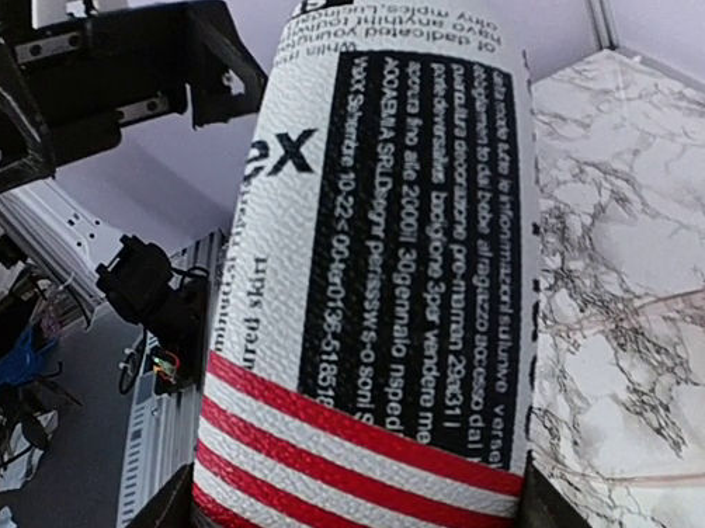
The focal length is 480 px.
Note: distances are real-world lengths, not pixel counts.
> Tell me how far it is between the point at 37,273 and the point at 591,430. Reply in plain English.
roughly 1.352 metres
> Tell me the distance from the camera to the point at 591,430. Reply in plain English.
0.307 metres from the camera.
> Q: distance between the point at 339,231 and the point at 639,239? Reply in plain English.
Around 0.415 metres.
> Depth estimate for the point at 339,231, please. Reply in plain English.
Somewhere near 0.079 metres.
